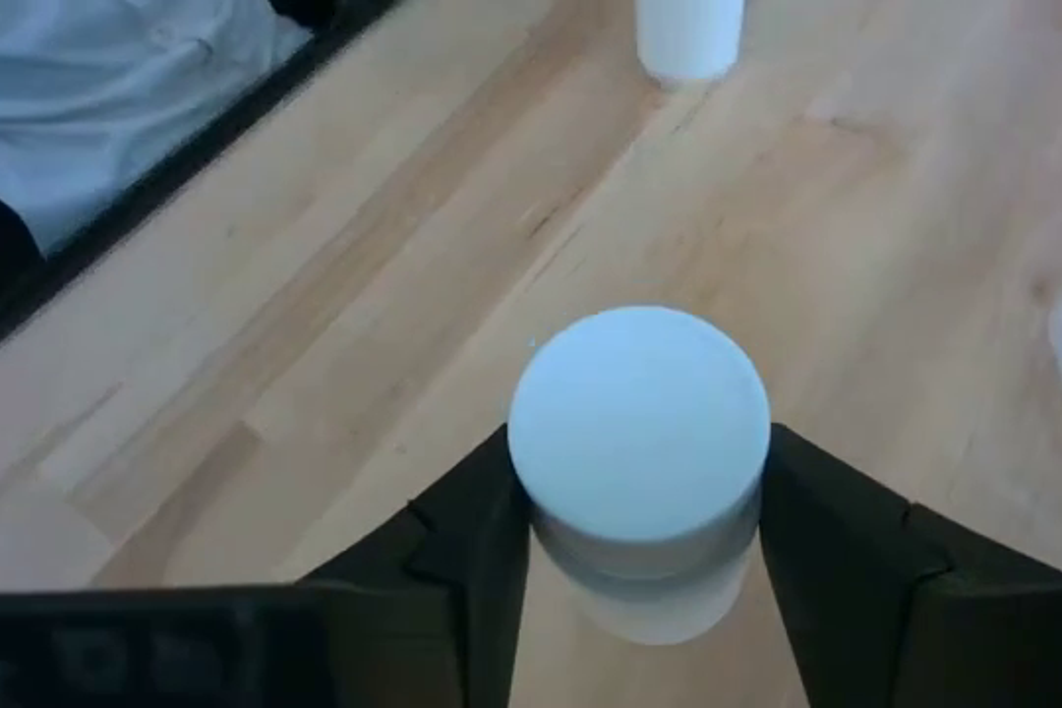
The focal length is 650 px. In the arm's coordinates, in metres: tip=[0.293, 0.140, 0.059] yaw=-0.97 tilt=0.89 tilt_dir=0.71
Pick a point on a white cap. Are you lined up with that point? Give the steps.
White cap: at (642, 451)
Going straight down, the gripper lands at: (657, 461)
Offset right in the picture ≈ -0.002 m
Offset up in the picture ≈ -0.007 m
Picture right, in the arm's axes = (cos(yaw), sin(yaw)) = (cos(-0.97), sin(-0.97)) = (0.565, -0.825)
Picture up, in the arm's axes = (-sin(yaw), cos(yaw)) = (0.825, 0.565)
Move = offset right * picture right + offset up * picture up = -0.002 * (0.565, -0.825) + (-0.007) * (0.825, 0.565) = (-0.007, -0.002) m
Goal = tip + move = (0.293, 0.140) + (-0.007, -0.002) = (0.286, 0.138) m
Length of the move = sqrt((-0.007)^2 + (-0.002)^2) = 0.007 m
Lined up (within 0.02 m)? 0.007 < 0.02, so yes
